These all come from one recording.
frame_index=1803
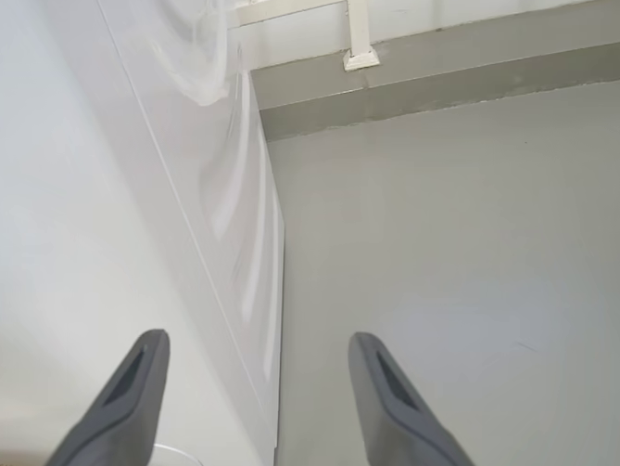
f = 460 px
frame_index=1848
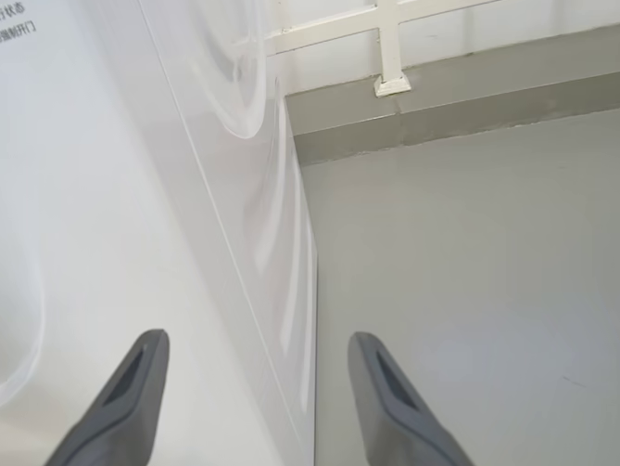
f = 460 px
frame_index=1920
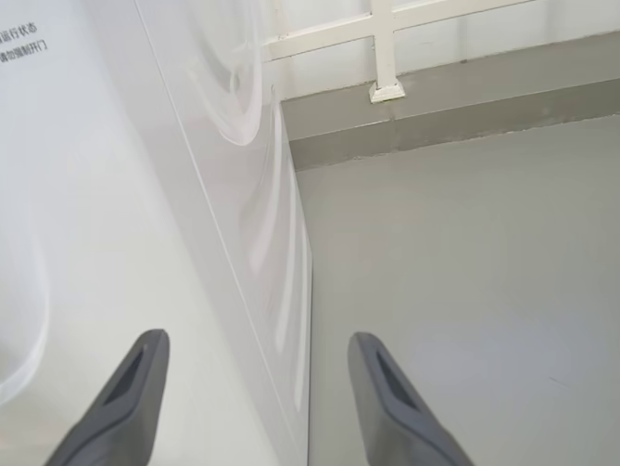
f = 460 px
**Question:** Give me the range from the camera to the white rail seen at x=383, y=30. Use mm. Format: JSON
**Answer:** {"answer_mm": 823}

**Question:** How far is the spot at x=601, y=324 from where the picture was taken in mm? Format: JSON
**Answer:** {"answer_mm": 507}

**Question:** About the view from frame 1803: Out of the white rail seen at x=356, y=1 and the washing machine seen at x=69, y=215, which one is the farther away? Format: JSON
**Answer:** {"answer": "white rail"}

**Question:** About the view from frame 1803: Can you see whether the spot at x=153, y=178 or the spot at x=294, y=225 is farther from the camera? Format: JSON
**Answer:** {"answer": "spot at x=294, y=225"}

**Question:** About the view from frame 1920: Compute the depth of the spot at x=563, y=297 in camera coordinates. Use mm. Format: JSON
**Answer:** {"answer_mm": 544}

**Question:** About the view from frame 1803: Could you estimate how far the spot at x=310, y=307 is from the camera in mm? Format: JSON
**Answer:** {"answer_mm": 554}

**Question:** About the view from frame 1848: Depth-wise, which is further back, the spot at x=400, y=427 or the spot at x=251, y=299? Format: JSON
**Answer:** {"answer": "spot at x=251, y=299"}

